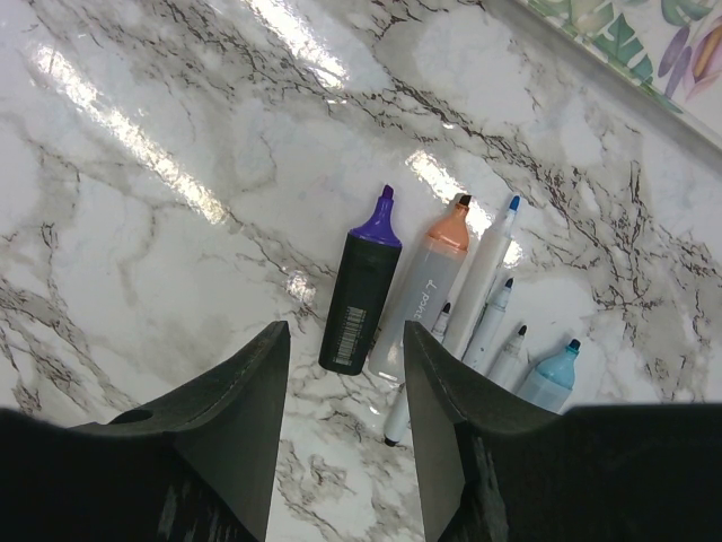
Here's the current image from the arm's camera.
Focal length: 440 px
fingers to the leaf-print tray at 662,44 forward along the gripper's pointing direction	128 millimeters.
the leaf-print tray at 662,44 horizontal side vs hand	Right.
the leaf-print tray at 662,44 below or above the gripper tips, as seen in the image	Above.
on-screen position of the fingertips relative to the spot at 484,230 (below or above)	Below.
